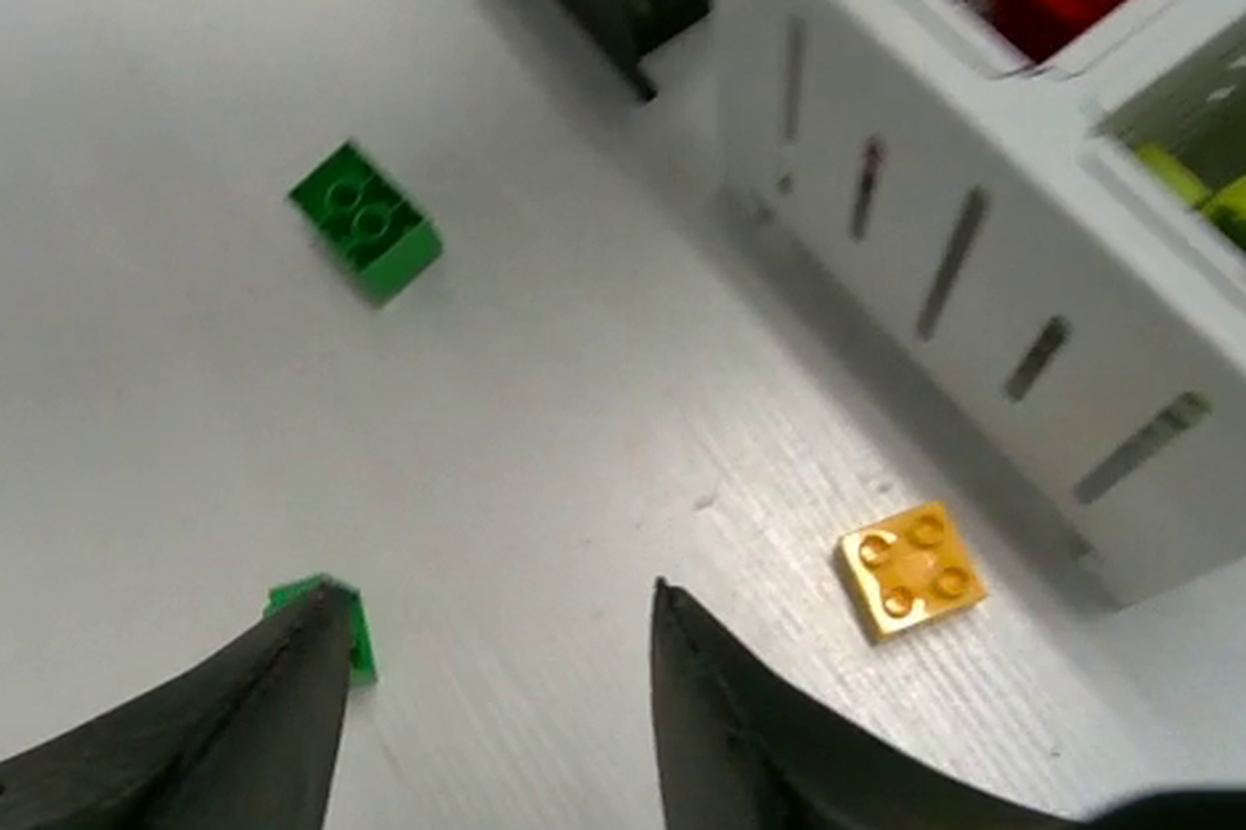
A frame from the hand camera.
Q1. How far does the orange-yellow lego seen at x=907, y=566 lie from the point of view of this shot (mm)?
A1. 299 millimetres

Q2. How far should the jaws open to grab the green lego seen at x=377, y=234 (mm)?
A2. 31 millimetres

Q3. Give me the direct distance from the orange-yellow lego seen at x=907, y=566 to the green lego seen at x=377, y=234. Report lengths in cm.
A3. 21.3 centimetres

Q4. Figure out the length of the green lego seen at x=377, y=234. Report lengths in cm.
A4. 5.3 centimetres

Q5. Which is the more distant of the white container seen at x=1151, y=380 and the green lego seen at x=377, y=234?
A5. the green lego

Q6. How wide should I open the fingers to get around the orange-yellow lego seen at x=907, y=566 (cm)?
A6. 3.3 centimetres

